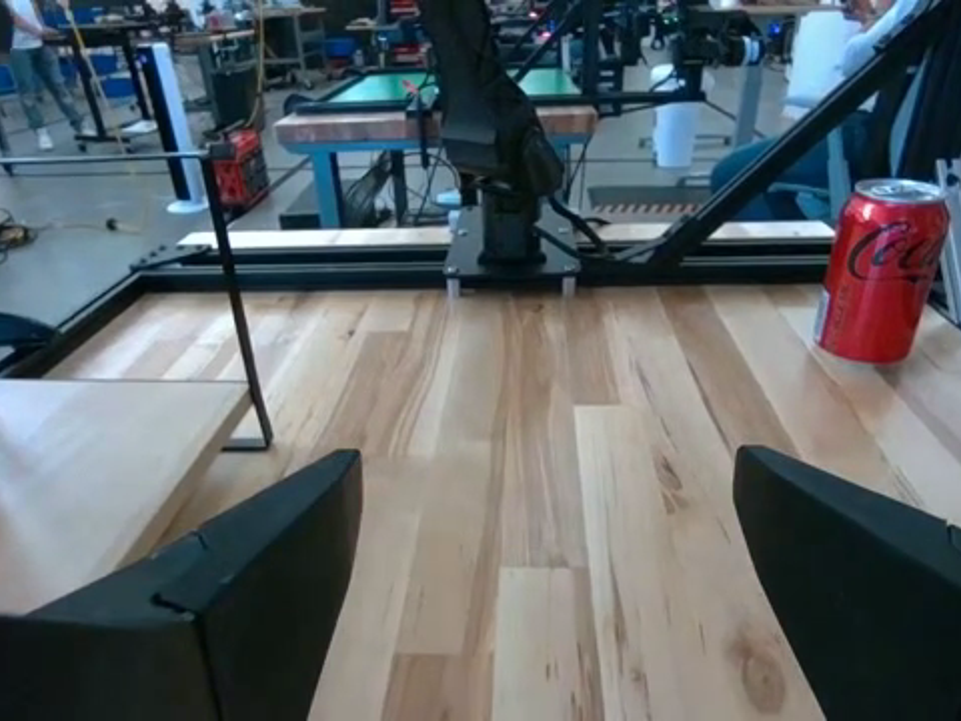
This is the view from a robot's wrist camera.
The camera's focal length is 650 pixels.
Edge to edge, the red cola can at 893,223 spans 0.066 m.
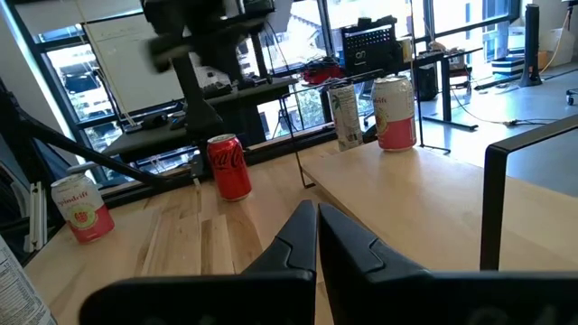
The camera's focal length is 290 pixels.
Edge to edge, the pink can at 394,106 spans 0.063 m.
